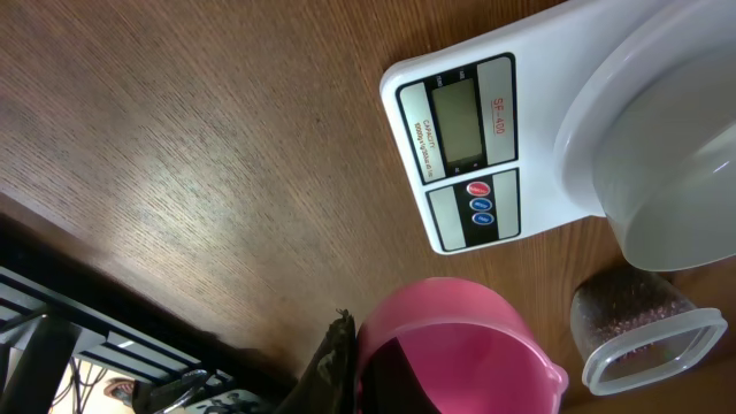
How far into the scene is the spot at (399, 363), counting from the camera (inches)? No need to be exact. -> 3
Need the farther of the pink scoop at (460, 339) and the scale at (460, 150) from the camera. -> scale
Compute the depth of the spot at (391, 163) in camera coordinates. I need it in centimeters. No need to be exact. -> 23
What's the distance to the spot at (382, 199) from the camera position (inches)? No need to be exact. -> 10
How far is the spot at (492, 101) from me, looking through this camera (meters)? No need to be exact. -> 0.18
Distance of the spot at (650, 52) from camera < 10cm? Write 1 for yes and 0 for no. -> 0
